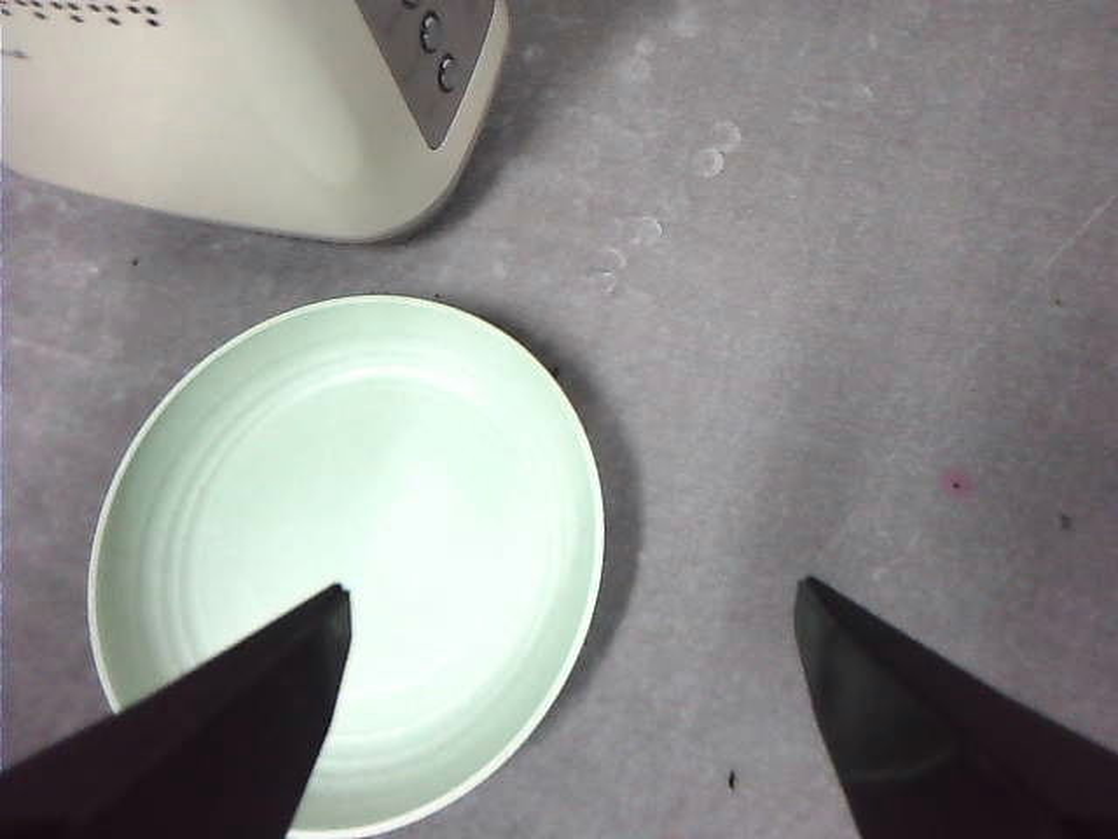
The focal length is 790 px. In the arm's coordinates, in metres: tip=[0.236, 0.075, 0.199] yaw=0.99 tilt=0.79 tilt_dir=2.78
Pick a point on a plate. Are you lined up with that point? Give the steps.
Plate: pixel (378, 446)
Spot straight below the gripper: (673, 689)
Offset right in the picture: about -0.118 m
Offset up in the picture: about 0.095 m
Picture right, in the arm's axes = (cos(yaw), sin(yaw)) = (cos(0.99), sin(0.99)) = (0.549, 0.836)
Picture up, in the arm's axes = (-sin(yaw), cos(yaw)) = (-0.836, 0.549)
Move = offset right * picture right + offset up * picture up = -0.118 * (0.549, 0.836) + 0.095 * (-0.836, 0.549) = (-0.144, -0.046) m
Goal = tip + move = (0.236, 0.075) + (-0.144, -0.046) = (0.092, 0.029) m
Length of the move = sqrt((-0.144)^2 + (-0.046)^2) = 0.151 m
Lined up (within 0.02 m)? 0.151 >= 0.02, so no
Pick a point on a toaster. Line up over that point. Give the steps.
Toaster: pixel (297, 117)
Spot straight below the gripper: (673, 689)
Offset right in the picture: about -0.111 m
Offset up in the picture: about 0.177 m
Picture right, in the arm's axes = (cos(yaw), sin(yaw)) = (cos(0.99), sin(0.99)) = (0.549, 0.836)
Picture up, in the arm's axes = (-sin(yaw), cos(yaw)) = (-0.836, 0.549)
Move = offset right * picture right + offset up * picture up = -0.111 * (0.549, 0.836) + 0.177 * (-0.836, 0.549) = (-0.209, 0.004) m
Goal = tip + move = (0.236, 0.075) + (-0.209, 0.004) = (0.027, 0.079) m
Length of the move = sqrt((-0.209)^2 + 0.004^2) = 0.209 m
Lined up already (within 0.02 m)? 0.209 >= 0.02, so no
